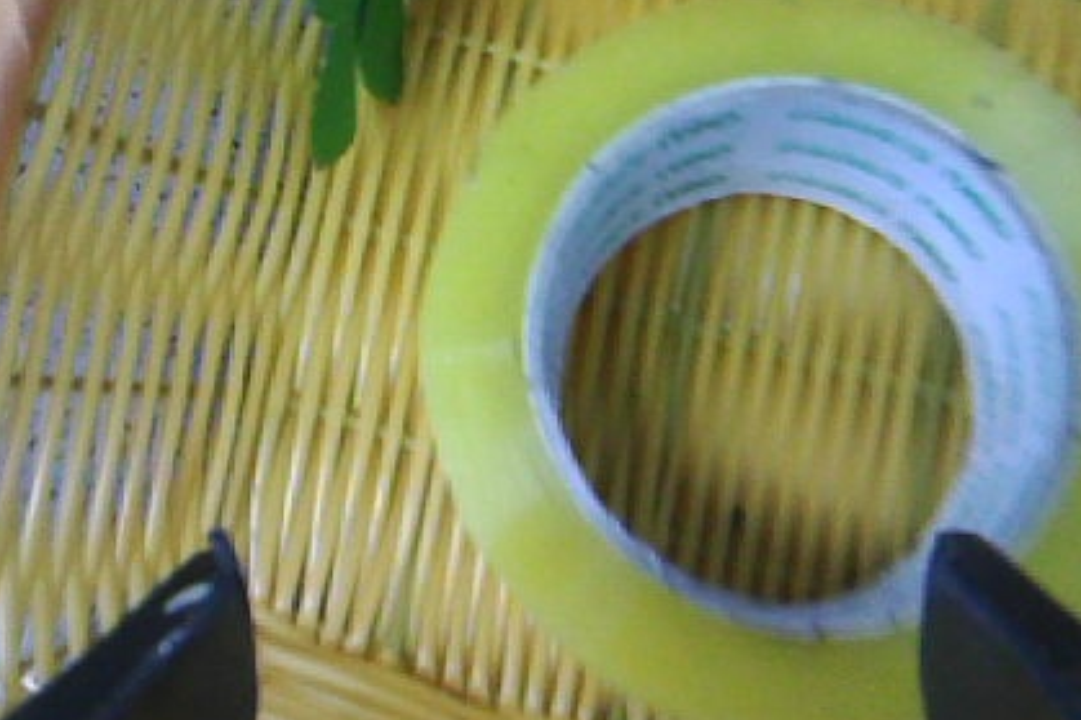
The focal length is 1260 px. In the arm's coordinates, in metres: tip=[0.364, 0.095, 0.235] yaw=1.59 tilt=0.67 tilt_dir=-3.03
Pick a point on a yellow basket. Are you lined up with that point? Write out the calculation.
Yellow basket: pixel (138, 339)
Where the gripper would land if it went straight down: (612, 650)
Gap right in the picture: about -0.082 m
Gap up in the picture: about 0.056 m
Picture right, in the arm's axes = (cos(yaw), sin(yaw)) = (cos(1.59), sin(1.59)) = (-0.019, 1.000)
Picture up, in the arm's axes = (-sin(yaw), cos(yaw)) = (-1.000, -0.019)
Move = gap right * picture right + gap up * picture up = -0.082 * (-0.019, 1.000) + 0.056 * (-1.000, -0.019) = (-0.054, -0.083) m
New position = tip + move = (0.364, 0.095) + (-0.054, -0.083) = (0.310, 0.012) m
Length of the move = sqrt((-0.054)^2 + (-0.083)^2) = 0.099 m
Lined up (within 0.02 m)? 0.099 >= 0.02, so no
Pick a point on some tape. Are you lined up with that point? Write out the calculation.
Tape: pixel (870, 109)
Where the gripper would land if it went straight down: (612, 650)
Gap right in the picture: about 0.043 m
Gap up in the picture: about 0.078 m
Picture right, in the arm's axes = (cos(yaw), sin(yaw)) = (cos(1.59), sin(1.59)) = (-0.019, 1.000)
Picture up, in the arm's axes = (-sin(yaw), cos(yaw)) = (-1.000, -0.019)
Move = gap right * picture right + gap up * picture up = 0.043 * (-0.019, 1.000) + 0.078 * (-1.000, -0.019) = (-0.079, 0.042) m
New position = tip + move = (0.364, 0.095) + (-0.079, 0.042) = (0.285, 0.137) m
Length of the move = sqrt((-0.079)^2 + 0.042^2) = 0.089 m
Lined up (within 0.02 m)? 0.089 >= 0.02, so no
